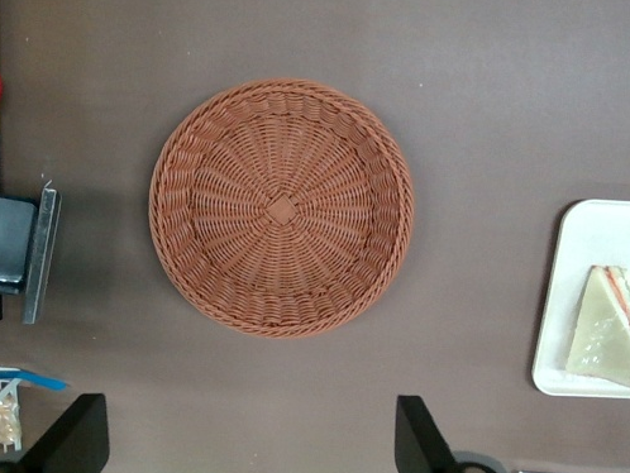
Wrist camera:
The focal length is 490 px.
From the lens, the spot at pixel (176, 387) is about 65.0 cm away.
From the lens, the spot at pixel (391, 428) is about 67.8 cm away.
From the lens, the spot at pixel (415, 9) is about 55.4 cm away.
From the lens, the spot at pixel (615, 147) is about 59.9 cm away.
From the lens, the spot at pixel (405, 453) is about 13.4 cm away.
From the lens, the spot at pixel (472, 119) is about 58.4 cm away.
